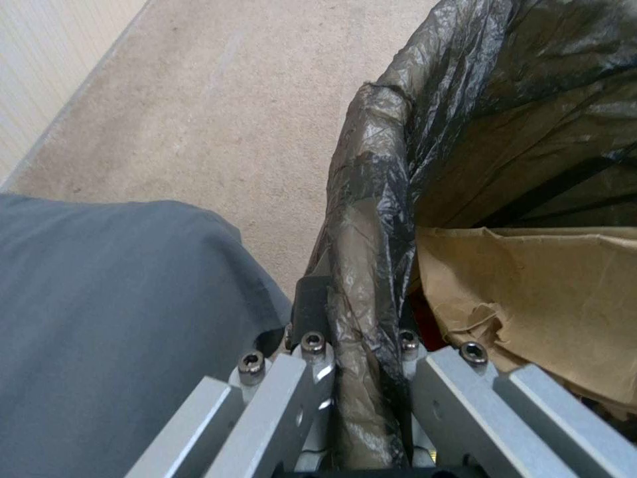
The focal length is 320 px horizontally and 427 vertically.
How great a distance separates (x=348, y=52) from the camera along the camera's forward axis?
0.940m

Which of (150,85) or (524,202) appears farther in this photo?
(150,85)

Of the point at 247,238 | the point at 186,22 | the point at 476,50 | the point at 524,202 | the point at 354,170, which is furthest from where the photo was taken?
the point at 186,22

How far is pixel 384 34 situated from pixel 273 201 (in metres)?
0.565

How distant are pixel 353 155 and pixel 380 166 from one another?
0.012 metres

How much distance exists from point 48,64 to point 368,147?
1.086 meters

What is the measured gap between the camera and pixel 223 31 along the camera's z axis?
1.061 metres

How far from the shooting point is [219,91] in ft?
2.943

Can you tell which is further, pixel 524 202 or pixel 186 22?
pixel 186 22

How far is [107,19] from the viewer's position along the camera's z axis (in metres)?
1.055

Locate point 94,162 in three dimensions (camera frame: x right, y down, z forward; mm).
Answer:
(-555, -150, 805)

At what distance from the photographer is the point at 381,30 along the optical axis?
3.190 ft

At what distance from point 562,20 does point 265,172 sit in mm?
606

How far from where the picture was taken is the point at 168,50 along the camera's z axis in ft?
3.377

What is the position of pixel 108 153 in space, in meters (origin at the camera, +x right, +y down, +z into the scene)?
(-0.529, -0.171, 0.819)

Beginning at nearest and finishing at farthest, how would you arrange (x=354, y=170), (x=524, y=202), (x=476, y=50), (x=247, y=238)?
(x=354, y=170) < (x=476, y=50) < (x=524, y=202) < (x=247, y=238)

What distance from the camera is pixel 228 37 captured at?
1.040m

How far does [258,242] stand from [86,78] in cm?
78.4

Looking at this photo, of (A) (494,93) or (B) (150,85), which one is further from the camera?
(B) (150,85)

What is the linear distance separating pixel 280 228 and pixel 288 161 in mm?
149

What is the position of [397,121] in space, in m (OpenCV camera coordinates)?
(0.035, -0.040, 0.142)

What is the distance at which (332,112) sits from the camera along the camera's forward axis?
822 mm

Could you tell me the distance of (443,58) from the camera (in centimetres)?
16.2
